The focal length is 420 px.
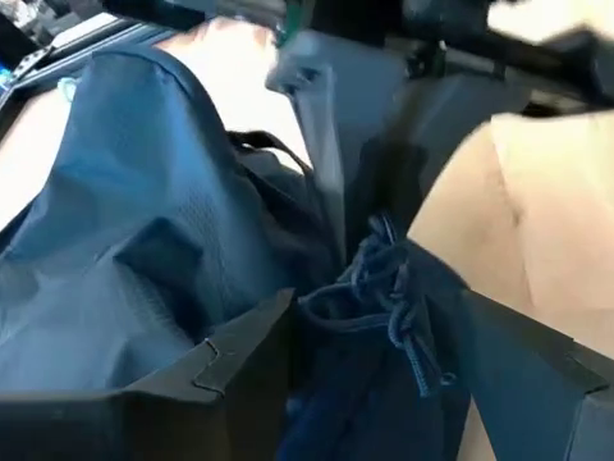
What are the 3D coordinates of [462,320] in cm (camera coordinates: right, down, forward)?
(3.7, 2.1, 9.4)

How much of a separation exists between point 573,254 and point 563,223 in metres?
0.018

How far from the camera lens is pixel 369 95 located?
12.1cm

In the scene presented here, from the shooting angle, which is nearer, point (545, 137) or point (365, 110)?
point (365, 110)

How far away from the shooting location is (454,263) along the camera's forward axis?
0.680 ft

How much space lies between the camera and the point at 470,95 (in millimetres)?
126

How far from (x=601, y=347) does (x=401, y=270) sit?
0.337 feet

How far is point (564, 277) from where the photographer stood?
0.179m

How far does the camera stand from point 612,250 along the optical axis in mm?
175

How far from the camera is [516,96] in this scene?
128 mm

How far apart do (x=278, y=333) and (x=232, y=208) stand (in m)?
0.078

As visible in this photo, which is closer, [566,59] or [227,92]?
[566,59]

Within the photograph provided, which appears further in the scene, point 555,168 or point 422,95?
point 555,168

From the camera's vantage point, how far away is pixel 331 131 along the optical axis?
5.00 inches

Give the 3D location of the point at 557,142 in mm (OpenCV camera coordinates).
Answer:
(138, -48, 217)

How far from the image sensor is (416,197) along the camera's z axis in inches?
5.45

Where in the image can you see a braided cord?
[392,301]
